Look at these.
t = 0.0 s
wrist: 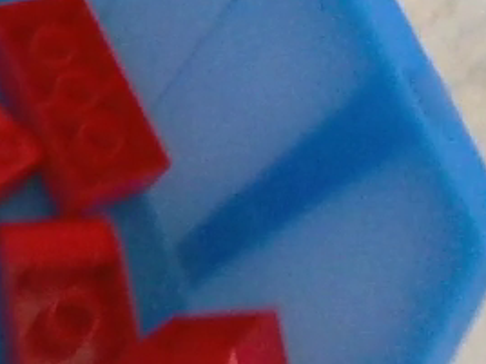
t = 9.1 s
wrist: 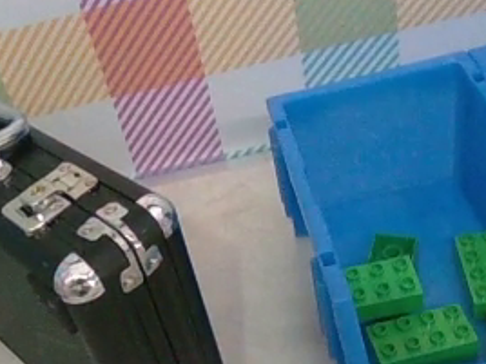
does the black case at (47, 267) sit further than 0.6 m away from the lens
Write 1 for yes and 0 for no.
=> 0
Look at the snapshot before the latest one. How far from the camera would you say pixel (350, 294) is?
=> 0.161 m
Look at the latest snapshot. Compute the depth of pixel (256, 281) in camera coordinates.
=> 0.554 m
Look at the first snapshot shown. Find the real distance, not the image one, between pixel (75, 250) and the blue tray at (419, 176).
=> 0.092 m
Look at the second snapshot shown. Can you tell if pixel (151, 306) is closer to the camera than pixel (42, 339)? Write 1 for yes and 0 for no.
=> 1
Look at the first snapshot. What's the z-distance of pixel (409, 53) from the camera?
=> 0.142 m
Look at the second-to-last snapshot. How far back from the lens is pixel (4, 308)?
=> 0.176 m
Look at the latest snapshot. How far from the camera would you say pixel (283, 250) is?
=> 0.573 m
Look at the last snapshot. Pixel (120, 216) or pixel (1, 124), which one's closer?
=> pixel (120, 216)
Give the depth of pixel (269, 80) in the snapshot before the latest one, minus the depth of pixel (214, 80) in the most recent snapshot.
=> -0.481 m
